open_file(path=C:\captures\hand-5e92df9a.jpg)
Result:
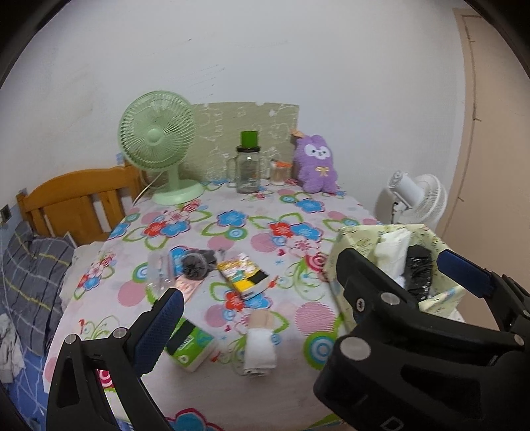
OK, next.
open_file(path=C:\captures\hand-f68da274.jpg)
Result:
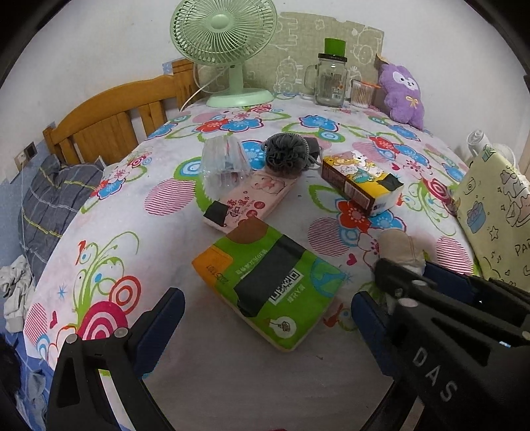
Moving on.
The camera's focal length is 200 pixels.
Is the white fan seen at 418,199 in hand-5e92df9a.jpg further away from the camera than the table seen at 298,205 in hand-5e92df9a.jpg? yes
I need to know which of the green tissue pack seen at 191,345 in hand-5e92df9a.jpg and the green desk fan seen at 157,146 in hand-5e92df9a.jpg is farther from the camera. The green desk fan sits farther back.
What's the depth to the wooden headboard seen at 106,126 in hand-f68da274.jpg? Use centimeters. It's 53.8 cm away.
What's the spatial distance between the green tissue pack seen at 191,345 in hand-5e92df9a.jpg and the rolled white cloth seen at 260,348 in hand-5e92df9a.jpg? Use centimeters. ~8.0 cm
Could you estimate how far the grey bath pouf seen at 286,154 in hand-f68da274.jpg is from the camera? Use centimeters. 17.2 cm, roughly.
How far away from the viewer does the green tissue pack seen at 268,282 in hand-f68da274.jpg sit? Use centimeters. It's roughly 10.2 cm from the lens.
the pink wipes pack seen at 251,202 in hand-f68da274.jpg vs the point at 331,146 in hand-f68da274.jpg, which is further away The point at 331,146 in hand-f68da274.jpg is further.
